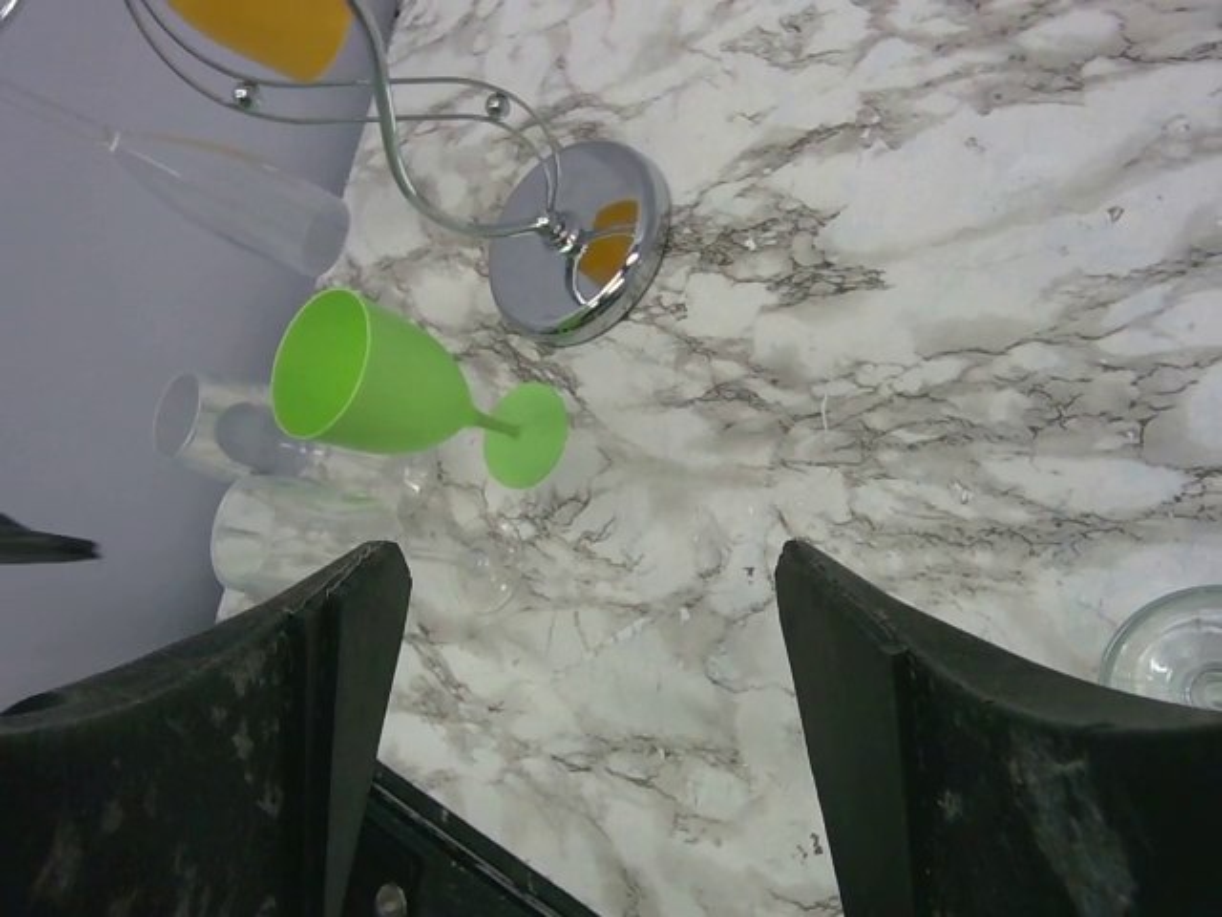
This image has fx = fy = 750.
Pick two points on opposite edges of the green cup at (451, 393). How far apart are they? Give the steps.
Actual size ≈ 18.2 cm
Edge pixels: (278, 354), (565, 419)
Size in the image = √((565 − 278)² + (419 − 354)²) = 294 px
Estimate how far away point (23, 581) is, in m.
0.618
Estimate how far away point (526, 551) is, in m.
0.501
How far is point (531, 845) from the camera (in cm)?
45.3
